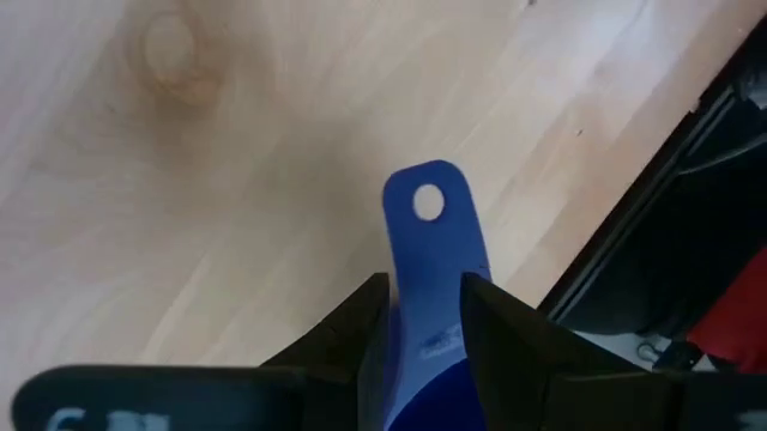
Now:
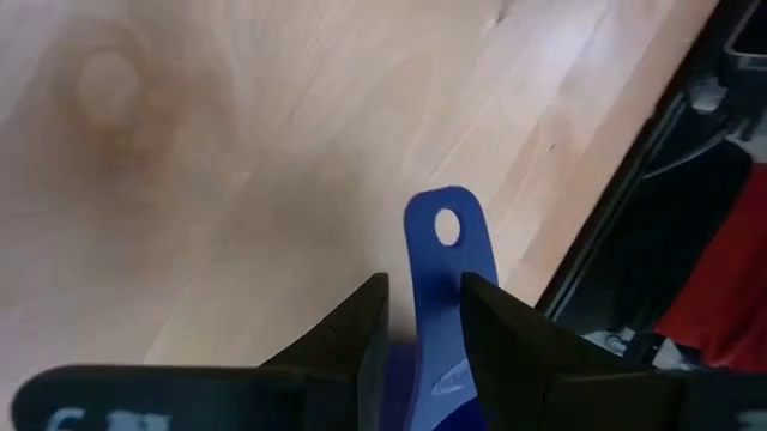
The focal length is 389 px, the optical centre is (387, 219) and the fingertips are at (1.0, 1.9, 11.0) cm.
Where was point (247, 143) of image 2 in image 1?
[280, 107]
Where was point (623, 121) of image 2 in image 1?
[662, 112]
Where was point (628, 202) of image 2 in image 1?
[659, 198]
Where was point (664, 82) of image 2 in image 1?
[713, 72]
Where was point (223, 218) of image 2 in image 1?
[254, 175]
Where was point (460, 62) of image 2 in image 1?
[488, 43]
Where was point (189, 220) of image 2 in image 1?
[226, 175]
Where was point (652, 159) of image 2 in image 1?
[691, 155]
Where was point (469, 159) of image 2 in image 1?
[492, 136]
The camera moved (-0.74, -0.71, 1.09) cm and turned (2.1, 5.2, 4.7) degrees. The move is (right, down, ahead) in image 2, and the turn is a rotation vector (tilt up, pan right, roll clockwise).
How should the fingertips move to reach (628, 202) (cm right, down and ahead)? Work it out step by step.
Match in image 1: (659, 198)
Lens distortion: small
Corrected for the turn = (659, 198) rotated by (-2.1, -5.2, -4.7) degrees = (607, 194)
Disparity in x = 607 - 628 = -21 px
Pixels from centre = 607 - 387 = 220 px
Depth = (focal length * move right - pixels from centre * move ahead) / disparity = (389 * (-0.74) - 220 * 1.09) / (-21) = (-287.86 - 239.8) / (-21) = -527.66 / (-21) = 25.1 cm
Right of the camera ~ 15.8 cm
Down from the camera ~ -1.1 cm
From the fingertips = (right, down, depth) - fingertips = (15.8, -1.1, 25.1) - (1.0, 1.9, 11.0) = (14.8, -3.0, 14.1) cm
Between the fingers? no
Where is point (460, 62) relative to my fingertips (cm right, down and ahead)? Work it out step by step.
Match in image 1: (488, 43)
Lens distortion: small
Corrected for the turn = (488, 43) rotated by (-2.1, -5.2, -4.7) degrees = (436, 57)
Disparity in x = 436 - 460 = -24 px
Pixels from centre = 436 - 387 = 49 px
Depth = (focal length * move right - pixels from centre * move ahead) / disparity = (389 * (-0.74) - 49 * 1.09) / (-24) = (-287.86 - 53.41) / (-24) = -341.27 / (-24) = 14.2 cm
Right of the camera = (x - centre x) * depth / focal length = (460 - 387) * 14.2 / 389 = 2.7 cm
Down from the camera = (y - centre y) * depth / focal length = (62 - 219) * 14.2 / 389 = -5.7 cm
From the fingertips = (right, down, depth) - fingertips = (2.7, -5.7, 14.2) - (1.0, 1.9, 11.0) = (1.7, -7.6, 3.2) cm
Between the fingers? no
